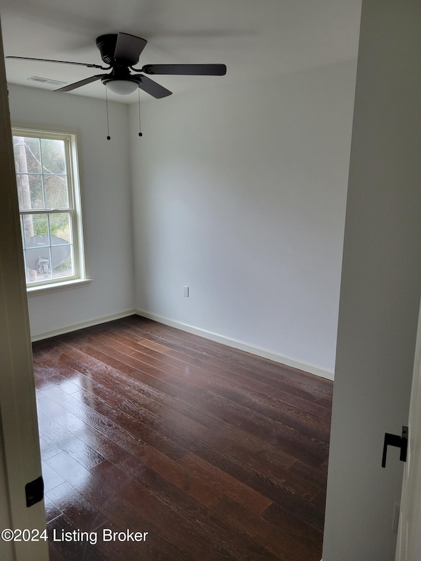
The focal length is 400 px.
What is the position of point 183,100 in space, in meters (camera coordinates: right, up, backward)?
(-0.28, 1.88, -4.16)

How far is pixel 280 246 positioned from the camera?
365 centimetres

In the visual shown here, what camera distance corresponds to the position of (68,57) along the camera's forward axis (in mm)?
3004

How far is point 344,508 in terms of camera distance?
1564mm

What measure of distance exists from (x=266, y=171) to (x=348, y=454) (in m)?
2.68

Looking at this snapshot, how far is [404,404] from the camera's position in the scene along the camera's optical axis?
1381 mm

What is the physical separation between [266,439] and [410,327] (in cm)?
163

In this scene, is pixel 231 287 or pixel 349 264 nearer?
pixel 349 264

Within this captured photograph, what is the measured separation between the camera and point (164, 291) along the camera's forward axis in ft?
15.9

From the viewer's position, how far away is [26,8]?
215 centimetres

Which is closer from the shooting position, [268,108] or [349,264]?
[349,264]

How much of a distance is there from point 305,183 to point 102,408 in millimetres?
2456

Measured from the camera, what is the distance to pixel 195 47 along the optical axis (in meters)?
2.74

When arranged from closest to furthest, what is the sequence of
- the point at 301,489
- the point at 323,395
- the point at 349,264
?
the point at 349,264 → the point at 301,489 → the point at 323,395

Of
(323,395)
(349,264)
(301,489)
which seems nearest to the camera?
(349,264)

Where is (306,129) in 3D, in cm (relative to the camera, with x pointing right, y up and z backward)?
(80, 125, -332)

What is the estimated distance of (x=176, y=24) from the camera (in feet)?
7.75

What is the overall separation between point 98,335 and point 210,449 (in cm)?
241

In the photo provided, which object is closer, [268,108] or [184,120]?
[268,108]

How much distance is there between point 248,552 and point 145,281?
361 cm

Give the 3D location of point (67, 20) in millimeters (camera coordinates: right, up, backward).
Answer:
(-831, 1514, -2320)

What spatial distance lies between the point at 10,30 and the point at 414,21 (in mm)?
2355

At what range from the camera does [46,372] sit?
361 cm
